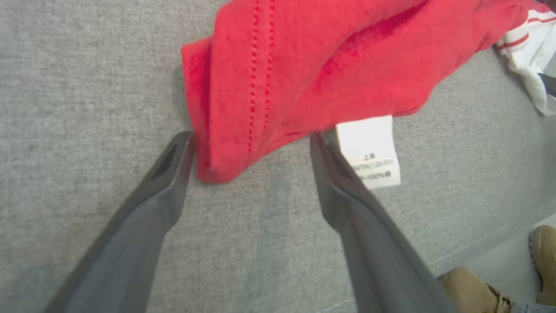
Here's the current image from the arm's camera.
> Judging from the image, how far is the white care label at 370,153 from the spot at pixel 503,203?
154 mm
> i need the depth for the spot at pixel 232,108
88 mm
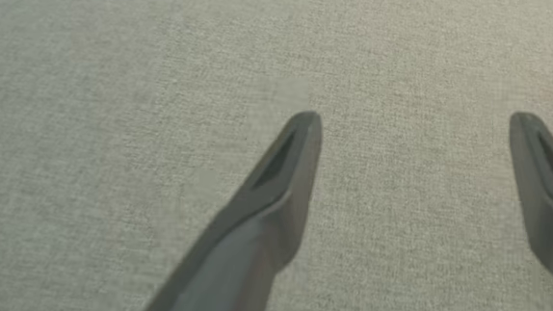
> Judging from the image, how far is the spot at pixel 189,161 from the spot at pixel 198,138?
14 mm
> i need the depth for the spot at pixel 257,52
284 mm
